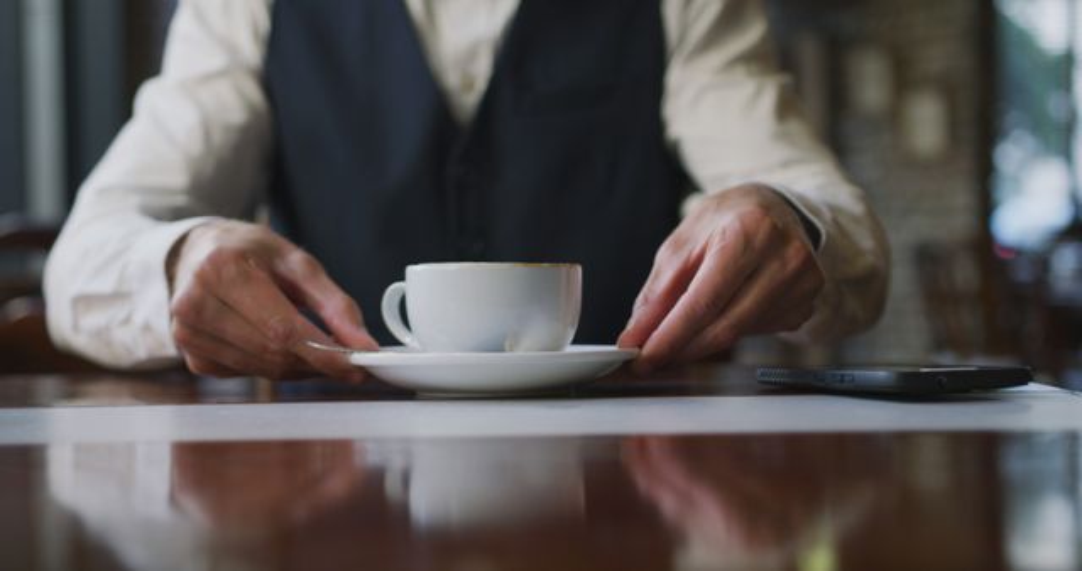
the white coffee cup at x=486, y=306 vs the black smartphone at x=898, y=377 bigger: black smartphone
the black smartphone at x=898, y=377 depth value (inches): 34.3
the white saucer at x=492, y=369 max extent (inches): 5.7
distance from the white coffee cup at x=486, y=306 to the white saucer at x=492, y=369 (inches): 2.7
